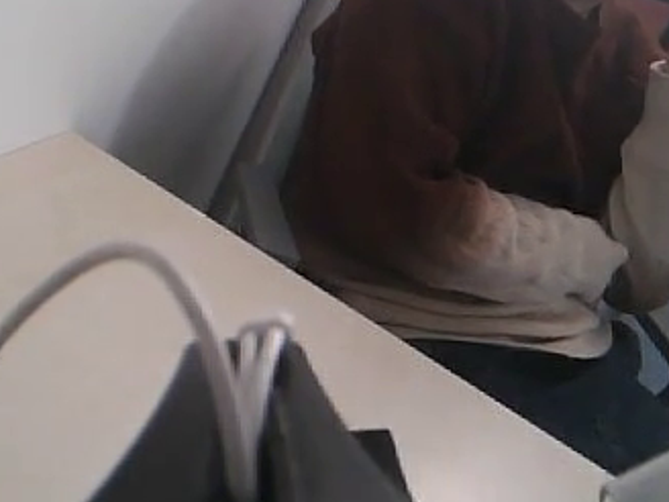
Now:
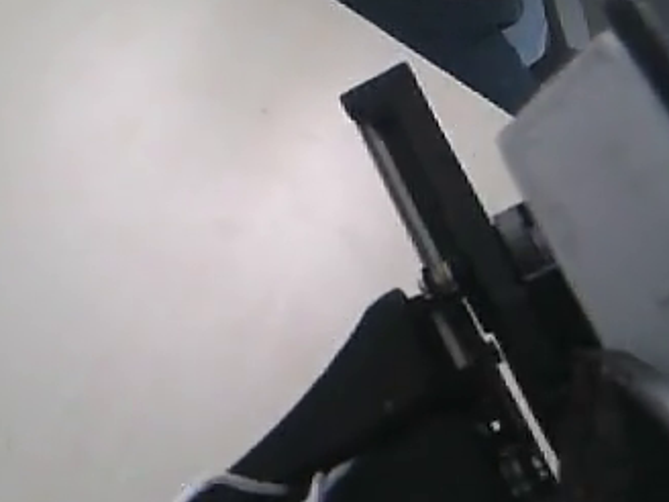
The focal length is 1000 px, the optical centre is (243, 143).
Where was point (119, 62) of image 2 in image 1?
hidden
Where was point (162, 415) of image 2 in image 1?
out of view
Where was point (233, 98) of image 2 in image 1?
hidden
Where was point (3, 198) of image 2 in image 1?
out of view
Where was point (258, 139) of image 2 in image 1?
out of view
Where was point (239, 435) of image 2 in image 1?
out of view
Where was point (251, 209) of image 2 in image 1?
out of view
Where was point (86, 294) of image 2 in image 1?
out of view
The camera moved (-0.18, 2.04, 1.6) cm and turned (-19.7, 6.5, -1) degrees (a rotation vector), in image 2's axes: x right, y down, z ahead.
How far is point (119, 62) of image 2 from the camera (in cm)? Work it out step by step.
Same point in image 1: hidden, so can't triangulate
Depth: about 66.4 cm
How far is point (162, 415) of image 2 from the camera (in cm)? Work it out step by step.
Same point in image 1: out of view, so can't triangulate
Depth: about 49.1 cm
